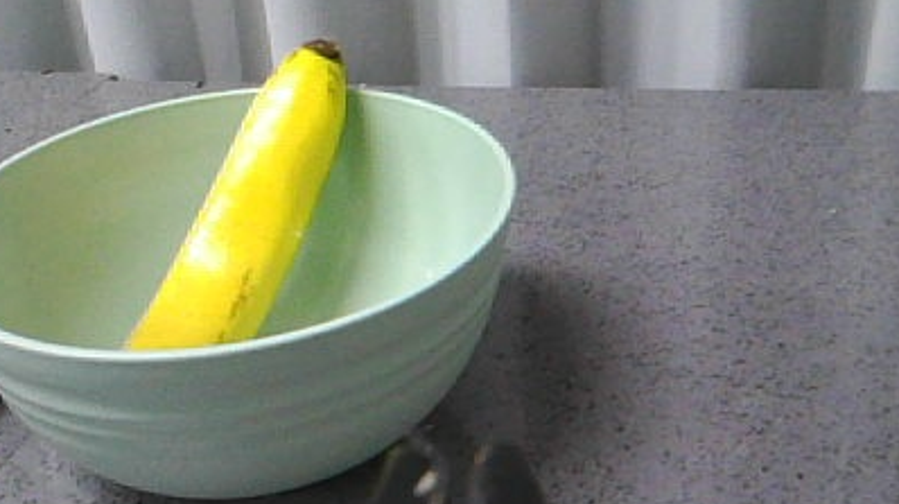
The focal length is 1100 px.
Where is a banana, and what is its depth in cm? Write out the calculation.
Position in the image: (220, 288)
Edges: (213, 186), (301, 232)
Span in the image = √((301 − 213)² + (232 − 186)²) = 99 px
Physical span ≈ 3.8 cm
Distance from the camera = focal length × physical span ÷ span in the image = 1100 × 3.8 ÷ 99 = 42.2 cm
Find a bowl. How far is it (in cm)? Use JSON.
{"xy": [55, 249], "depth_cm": 42.7}
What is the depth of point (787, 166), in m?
0.590
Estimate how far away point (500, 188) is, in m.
0.380
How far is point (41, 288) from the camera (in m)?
0.418
